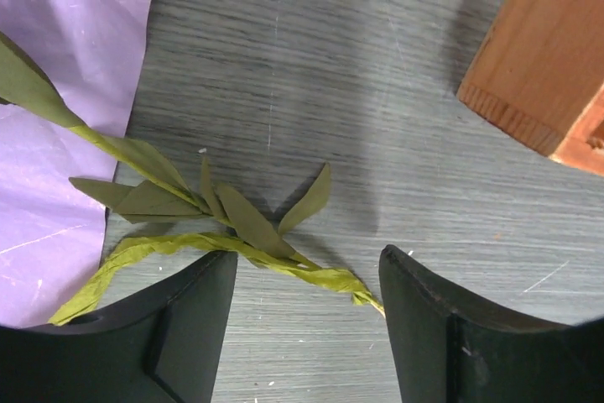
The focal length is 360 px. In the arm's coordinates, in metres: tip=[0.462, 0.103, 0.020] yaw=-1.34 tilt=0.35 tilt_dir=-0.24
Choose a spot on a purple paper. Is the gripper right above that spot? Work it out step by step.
Purple paper: at (30, 222)
Going straight down, the gripper lands at: (302, 241)
Gap right in the picture: about -0.096 m
Gap up in the picture: about 0.023 m
Picture right, in the arm's axes = (cos(yaw), sin(yaw)) = (cos(-1.34), sin(-1.34)) = (0.229, -0.973)
Picture up, in the arm's axes = (-sin(yaw), cos(yaw)) = (0.973, 0.229)
Move = gap right * picture right + gap up * picture up = -0.096 * (0.229, -0.973) + 0.023 * (0.973, 0.229) = (0.000, 0.099) m
Goal = tip + move = (0.462, 0.103) + (0.000, 0.099) = (0.462, 0.202) m
Distance to move = sqrt(0.000^2 + 0.099^2) = 0.099 m
Lined up (within 0.02 m)? 0.099 >= 0.02, so no
